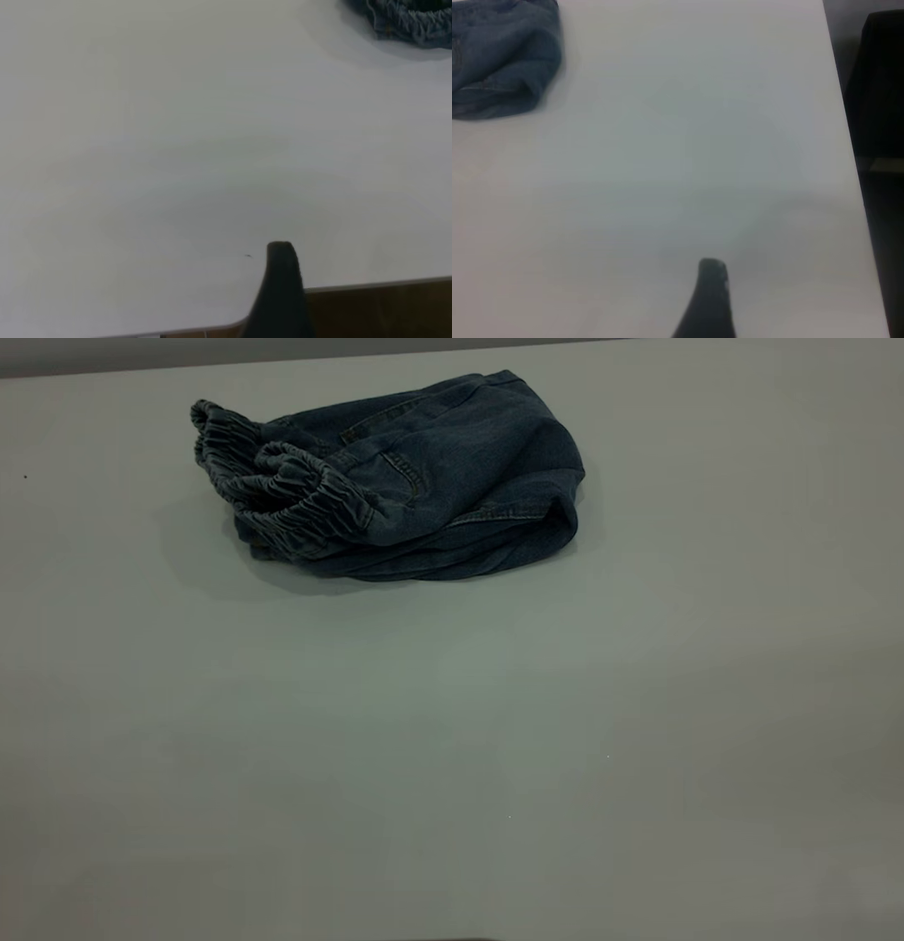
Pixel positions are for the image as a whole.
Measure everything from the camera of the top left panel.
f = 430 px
I want to know how far the surface at [275, 300] is from the surface at [293, 311]. In metres, please. Tell me briefly. Answer: Roughly 0.005 m in a straight line.
what is distance of the surface at [293, 311] to the camera
In metres, please. Tell me briefly. Answer: The depth is 0.090 m.
Estimate depth: the surface at [276, 311]. In metres, please. Tell me briefly. Answer: The surface at [276, 311] sits about 0.090 m away.
Find the depth of the surface at [275, 300]. In metres, please. Tell me briefly. Answer: That's 0.094 m.
